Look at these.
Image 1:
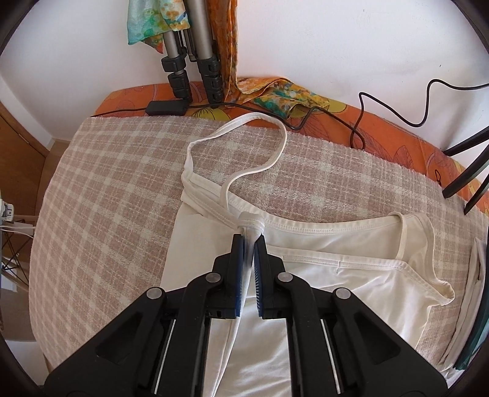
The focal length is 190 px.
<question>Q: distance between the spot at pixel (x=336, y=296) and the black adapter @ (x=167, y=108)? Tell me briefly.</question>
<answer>It comes to 27.2 cm.</answer>
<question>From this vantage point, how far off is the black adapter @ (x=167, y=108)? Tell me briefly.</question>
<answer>Its depth is about 22.5 cm.</answer>
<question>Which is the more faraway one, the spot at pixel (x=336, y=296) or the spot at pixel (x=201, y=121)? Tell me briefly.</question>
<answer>That would be the spot at pixel (x=201, y=121).</answer>
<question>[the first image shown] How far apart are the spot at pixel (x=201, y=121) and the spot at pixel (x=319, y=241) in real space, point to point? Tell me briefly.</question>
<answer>About 18.6 cm, straight-line.</answer>
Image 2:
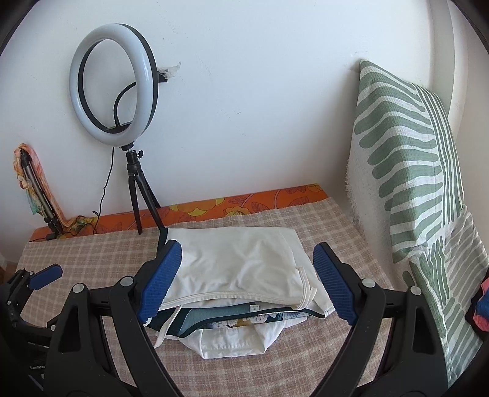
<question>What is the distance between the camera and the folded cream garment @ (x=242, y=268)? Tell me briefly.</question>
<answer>Around 29.5 cm.</answer>
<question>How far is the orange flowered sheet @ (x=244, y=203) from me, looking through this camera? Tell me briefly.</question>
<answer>Roughly 51.7 cm from the viewpoint.</answer>
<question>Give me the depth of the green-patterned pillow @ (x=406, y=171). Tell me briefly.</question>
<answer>About 31.1 cm.</answer>
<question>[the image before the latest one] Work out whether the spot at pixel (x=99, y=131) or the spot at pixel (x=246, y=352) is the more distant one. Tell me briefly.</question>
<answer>That's the spot at pixel (x=99, y=131).</answer>
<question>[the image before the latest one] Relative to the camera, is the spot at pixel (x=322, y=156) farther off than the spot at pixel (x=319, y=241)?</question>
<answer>yes</answer>
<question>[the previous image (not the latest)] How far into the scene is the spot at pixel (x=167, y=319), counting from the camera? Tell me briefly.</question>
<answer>Depth: 5.7 cm.</answer>
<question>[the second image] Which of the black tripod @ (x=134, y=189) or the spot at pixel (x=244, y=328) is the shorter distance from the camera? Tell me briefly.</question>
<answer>I'd say the spot at pixel (x=244, y=328).</answer>
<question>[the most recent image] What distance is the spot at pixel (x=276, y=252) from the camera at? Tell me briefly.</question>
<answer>Looks like 31.2 cm.</answer>
